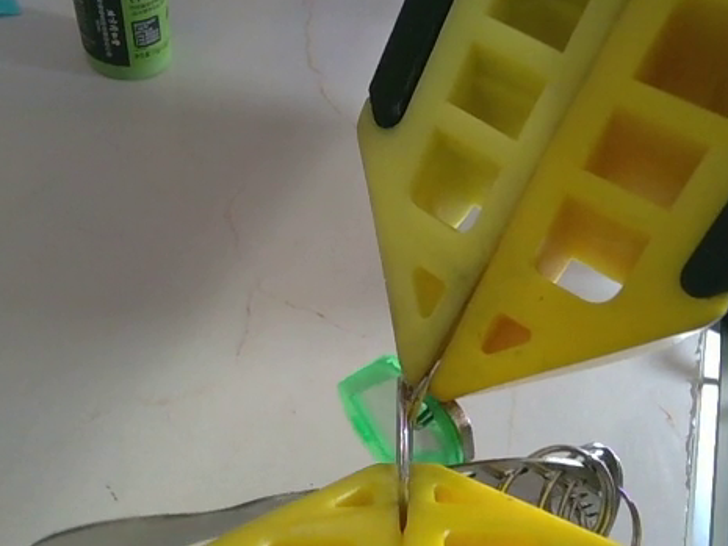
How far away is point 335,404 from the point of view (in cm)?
27.6

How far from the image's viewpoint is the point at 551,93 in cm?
6.9

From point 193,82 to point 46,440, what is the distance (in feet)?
0.747

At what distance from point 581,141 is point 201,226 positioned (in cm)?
27.3

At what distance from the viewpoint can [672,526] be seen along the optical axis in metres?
0.269

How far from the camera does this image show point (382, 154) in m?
0.080

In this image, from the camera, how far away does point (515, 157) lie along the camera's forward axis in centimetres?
7.1

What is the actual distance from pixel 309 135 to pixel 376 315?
129mm

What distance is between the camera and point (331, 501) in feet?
0.261

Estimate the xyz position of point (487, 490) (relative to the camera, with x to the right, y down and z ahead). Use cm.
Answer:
(1.6, 2.9, 8.0)

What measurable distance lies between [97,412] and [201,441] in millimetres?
43

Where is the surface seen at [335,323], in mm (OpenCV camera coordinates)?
(-13, 24, 300)

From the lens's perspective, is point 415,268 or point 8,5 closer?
point 415,268

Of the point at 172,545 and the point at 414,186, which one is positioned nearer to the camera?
the point at 414,186

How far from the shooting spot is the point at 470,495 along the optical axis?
0.080m

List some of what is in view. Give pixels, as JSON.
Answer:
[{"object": "thin keyring", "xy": [406, 434]}]

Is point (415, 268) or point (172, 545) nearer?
point (415, 268)

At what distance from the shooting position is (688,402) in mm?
309
